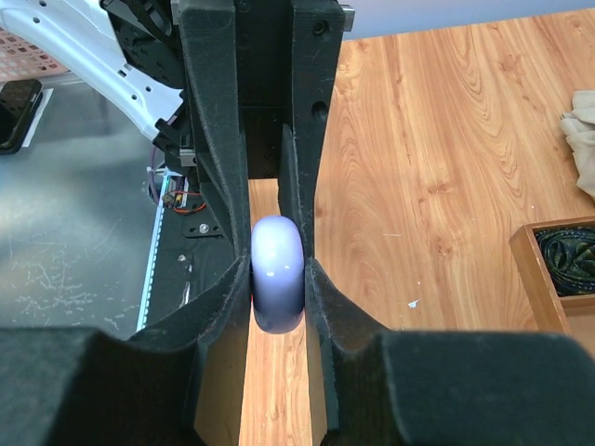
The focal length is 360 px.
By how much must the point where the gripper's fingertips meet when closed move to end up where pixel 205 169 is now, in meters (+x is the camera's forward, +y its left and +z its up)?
(0.036, 0.039, 0.046)

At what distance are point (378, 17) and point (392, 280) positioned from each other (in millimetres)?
477

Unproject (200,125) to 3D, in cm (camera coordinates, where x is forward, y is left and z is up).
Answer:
(17.5, 4.6, 4.6)

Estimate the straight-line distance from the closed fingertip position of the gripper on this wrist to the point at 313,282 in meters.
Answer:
0.04

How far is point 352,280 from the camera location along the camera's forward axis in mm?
461

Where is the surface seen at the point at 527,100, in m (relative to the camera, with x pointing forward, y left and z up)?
(0.539, -0.351, 0.181)

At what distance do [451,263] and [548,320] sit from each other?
0.12 meters

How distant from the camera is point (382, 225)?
0.49m

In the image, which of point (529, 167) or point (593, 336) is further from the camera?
point (529, 167)

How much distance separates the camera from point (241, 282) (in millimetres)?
116

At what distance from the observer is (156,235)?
0.53 m

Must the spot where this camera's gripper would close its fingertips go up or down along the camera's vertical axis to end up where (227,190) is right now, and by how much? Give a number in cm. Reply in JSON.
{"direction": "up", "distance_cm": 3.3}

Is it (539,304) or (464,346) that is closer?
(464,346)

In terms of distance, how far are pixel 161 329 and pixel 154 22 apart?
9.80 inches

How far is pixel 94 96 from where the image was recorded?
0.69 m

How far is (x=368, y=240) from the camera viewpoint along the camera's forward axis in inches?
18.92

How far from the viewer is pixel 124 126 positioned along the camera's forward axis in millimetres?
637

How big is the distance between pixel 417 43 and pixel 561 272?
1.460 feet

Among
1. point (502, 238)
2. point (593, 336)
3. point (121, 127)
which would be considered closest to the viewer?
point (593, 336)

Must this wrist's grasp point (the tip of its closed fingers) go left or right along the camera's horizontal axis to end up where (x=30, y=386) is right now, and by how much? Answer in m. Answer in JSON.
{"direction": "left", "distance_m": 0.016}

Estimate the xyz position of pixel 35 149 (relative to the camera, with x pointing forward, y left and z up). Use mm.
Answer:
(646, 468, 129)

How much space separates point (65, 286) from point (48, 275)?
1.47 inches

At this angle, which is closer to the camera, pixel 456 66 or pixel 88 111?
pixel 456 66

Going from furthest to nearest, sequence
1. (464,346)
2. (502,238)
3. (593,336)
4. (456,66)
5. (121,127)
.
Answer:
(121,127) → (456,66) → (502,238) → (593,336) → (464,346)

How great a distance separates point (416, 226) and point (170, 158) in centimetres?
32.6

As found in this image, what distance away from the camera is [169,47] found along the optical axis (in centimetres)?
25.7

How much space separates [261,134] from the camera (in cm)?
19.2
